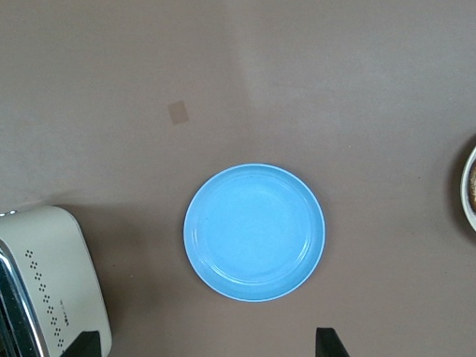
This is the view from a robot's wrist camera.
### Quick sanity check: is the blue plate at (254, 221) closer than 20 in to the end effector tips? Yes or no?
yes

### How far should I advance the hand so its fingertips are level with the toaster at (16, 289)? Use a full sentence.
Along the tool axis, the toaster at (16, 289) sits beyond the tool tip by 19.1 cm.

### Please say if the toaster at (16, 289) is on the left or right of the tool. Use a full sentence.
Aligning the TCP with the toaster at (16, 289) requires a shift to the left.

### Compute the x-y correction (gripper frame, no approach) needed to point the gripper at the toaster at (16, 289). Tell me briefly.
Go 20.7 cm left and 4.4 cm down.

